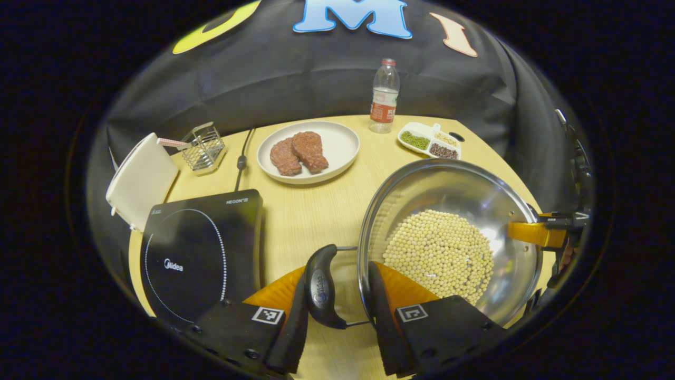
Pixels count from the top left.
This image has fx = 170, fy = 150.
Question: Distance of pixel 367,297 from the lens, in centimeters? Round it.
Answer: Roughly 10 cm.

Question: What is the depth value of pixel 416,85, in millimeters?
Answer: Approximately 415 mm.

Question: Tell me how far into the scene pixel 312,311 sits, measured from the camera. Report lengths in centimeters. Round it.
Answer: 9 cm, roughly.

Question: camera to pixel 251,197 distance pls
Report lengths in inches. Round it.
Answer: Around 9 in.

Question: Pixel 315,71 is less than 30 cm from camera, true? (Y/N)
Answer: N

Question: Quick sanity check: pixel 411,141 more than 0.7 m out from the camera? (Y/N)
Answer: N

